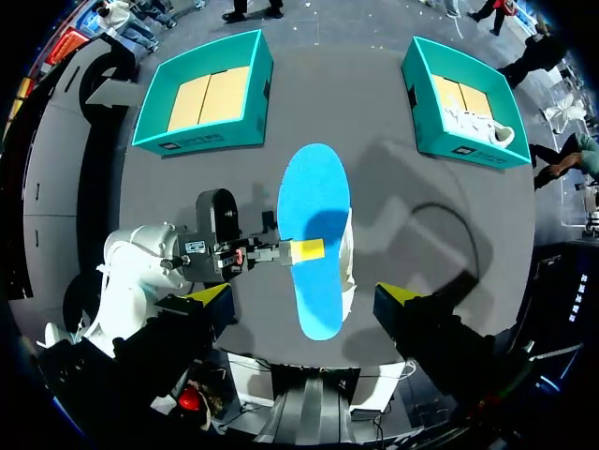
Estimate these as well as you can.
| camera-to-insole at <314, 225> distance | 23.0 centimetres |
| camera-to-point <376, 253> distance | 44.3 centimetres |
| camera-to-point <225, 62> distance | 44.3 centimetres |
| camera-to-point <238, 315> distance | 48.6 centimetres |
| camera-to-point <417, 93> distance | 36.2 centimetres |
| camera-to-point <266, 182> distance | 47.4 centimetres |
